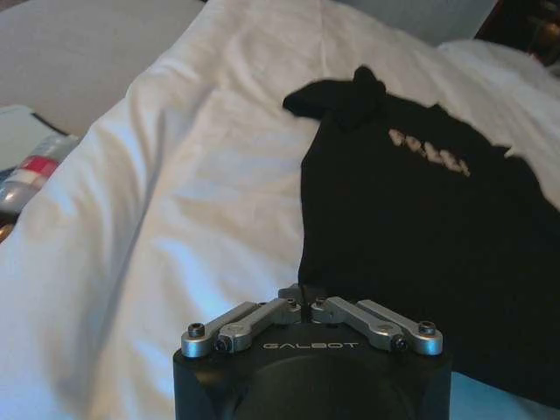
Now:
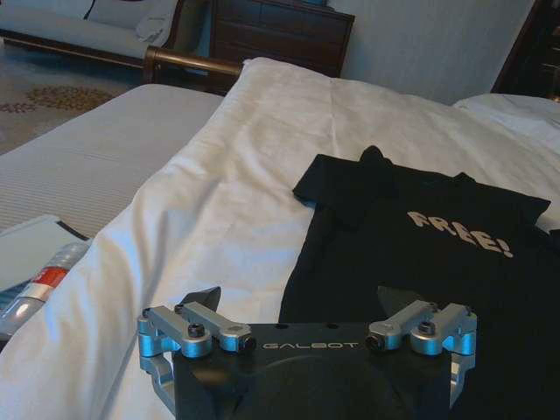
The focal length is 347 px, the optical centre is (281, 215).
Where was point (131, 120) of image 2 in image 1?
[101, 13]
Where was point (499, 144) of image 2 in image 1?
[474, 91]
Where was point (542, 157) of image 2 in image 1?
[509, 109]
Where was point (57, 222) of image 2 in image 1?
[31, 114]
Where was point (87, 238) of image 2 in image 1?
[67, 133]
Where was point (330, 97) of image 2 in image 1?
[320, 19]
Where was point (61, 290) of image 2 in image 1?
[66, 171]
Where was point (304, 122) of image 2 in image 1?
[294, 40]
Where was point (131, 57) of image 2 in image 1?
out of view
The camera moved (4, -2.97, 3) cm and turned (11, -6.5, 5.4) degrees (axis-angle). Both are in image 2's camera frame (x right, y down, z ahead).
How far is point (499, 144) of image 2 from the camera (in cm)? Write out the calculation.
In image 1: (474, 91)
Lens distortion: small
Corrected for the turn = (474, 91) rotated by (-11, 6.5, -5.4) degrees = (507, 137)
Parallax in x = 507 − 499 = 8 px, too small to triangulate
Estimated depth ≈ 101.3 cm
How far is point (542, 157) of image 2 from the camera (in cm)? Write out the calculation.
In image 1: (509, 109)
Lens distortion: small
Corrected for the turn = (509, 109) rotated by (-11, 6.5, -5.4) degrees = (549, 150)
Parallax in x = 549 − 542 = 7 px, too small to triangulate
Estimated depth ≈ 101.5 cm
